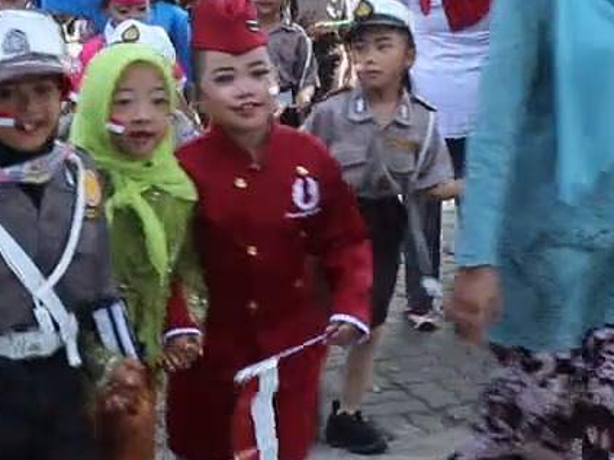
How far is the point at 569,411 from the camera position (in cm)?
379

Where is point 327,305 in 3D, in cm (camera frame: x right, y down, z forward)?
(5, 19, 389)

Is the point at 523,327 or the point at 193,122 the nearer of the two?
the point at 523,327

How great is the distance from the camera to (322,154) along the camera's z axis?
3839mm

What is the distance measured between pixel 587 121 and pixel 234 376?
1.06 meters

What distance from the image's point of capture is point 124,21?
5.99m

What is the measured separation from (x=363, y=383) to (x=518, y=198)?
4.66 ft

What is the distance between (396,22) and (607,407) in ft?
5.50

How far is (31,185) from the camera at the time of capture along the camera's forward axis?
328 centimetres

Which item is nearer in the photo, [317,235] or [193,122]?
[317,235]

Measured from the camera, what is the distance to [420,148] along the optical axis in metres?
4.89

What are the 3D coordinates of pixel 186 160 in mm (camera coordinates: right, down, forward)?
(-308, -178, 3769)

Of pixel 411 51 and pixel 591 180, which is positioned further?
pixel 411 51

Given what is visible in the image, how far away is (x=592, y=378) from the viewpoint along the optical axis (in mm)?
3749

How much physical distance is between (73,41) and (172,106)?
312 cm

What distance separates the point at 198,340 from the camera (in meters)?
3.60

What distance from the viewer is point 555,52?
357 centimetres

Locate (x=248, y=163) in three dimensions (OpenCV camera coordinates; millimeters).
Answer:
(-147, -169, 3749)

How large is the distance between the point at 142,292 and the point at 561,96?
1.10 m

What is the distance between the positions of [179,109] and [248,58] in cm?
74

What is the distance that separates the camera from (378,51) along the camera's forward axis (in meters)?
4.89
